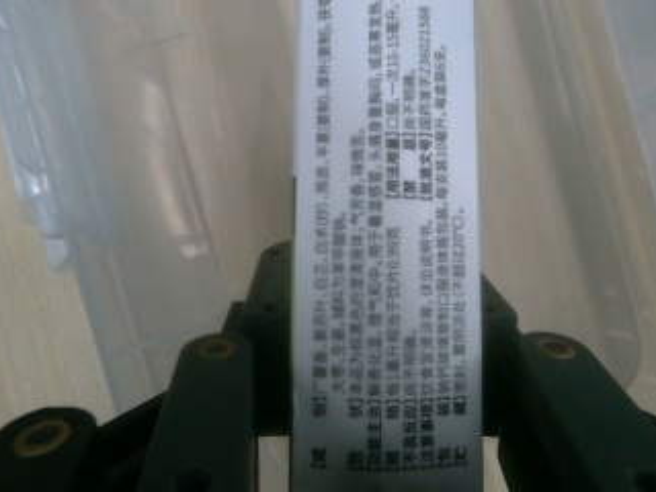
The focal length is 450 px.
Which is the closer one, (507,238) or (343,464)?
(343,464)

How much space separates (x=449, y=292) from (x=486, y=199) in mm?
148

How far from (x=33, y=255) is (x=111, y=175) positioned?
5.1cm

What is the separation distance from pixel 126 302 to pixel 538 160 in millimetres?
199

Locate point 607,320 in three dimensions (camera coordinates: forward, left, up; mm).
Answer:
(210, -131, -35)

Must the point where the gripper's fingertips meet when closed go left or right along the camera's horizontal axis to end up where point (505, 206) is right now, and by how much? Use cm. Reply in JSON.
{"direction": "right", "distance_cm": 7.5}

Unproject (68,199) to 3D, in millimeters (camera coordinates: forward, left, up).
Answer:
(198, 117, 21)

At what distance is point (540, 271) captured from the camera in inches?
8.19

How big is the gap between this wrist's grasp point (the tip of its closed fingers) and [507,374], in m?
0.047

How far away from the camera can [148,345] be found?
0.660 feet

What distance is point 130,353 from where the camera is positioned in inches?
7.91

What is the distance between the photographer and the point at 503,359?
3.10 inches

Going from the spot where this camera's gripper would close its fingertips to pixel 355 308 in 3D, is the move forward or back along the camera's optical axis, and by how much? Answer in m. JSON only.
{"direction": "back", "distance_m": 0.045}

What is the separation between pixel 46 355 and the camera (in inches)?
7.85

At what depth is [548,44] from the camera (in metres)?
0.204

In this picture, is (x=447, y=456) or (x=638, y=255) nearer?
(x=447, y=456)

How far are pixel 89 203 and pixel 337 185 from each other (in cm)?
17.0

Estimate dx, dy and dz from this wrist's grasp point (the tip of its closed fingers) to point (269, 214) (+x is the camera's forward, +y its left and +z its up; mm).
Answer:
(90, 33, 21)

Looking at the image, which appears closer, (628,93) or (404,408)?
(404,408)

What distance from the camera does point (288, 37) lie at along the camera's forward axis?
0.200 m

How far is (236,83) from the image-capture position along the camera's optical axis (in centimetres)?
20.0

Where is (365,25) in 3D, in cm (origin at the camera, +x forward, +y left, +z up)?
(7.0, -0.6, 3.5)

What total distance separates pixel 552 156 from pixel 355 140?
0.171 m

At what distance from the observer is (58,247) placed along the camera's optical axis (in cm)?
19.8

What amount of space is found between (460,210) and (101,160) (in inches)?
7.08
